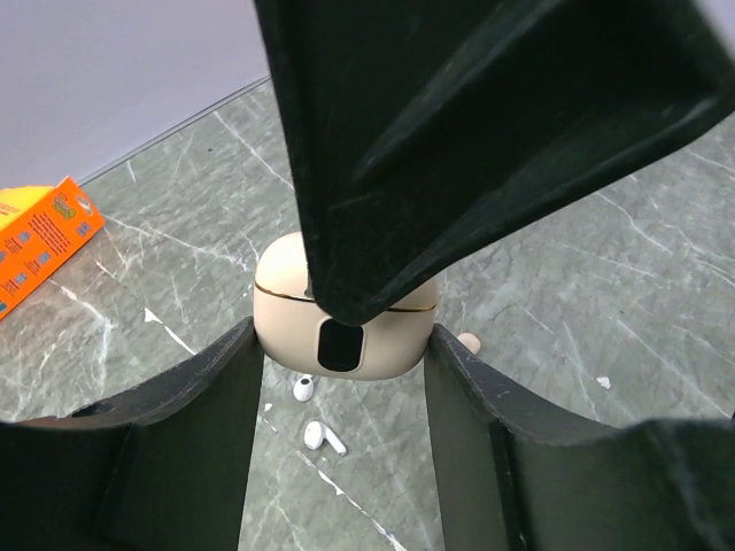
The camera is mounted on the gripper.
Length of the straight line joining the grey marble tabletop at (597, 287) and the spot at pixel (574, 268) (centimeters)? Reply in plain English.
A straight line from the grey marble tabletop at (597, 287) to the spot at pixel (574, 268) would be 2.6 cm long.

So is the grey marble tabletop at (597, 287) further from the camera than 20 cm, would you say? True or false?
true

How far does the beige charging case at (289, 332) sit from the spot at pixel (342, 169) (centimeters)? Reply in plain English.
The straight-line distance between the spot at pixel (342, 169) and the beige charging case at (289, 332) is 6.2 cm.

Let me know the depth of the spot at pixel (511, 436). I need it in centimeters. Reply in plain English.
The distance from the camera to the spot at pixel (511, 436) is 6.1 cm.

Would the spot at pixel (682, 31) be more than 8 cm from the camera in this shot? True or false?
false

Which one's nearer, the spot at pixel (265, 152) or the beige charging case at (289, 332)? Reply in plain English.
Of the beige charging case at (289, 332) and the spot at pixel (265, 152), the one nearer the lens is the beige charging case at (289, 332).

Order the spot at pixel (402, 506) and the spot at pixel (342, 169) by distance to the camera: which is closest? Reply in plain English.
Of the spot at pixel (402, 506) and the spot at pixel (342, 169), the lower depth value goes to the spot at pixel (342, 169).

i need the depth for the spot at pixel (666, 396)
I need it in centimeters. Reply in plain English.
The scene depth at the spot at pixel (666, 396) is 30.2 cm.

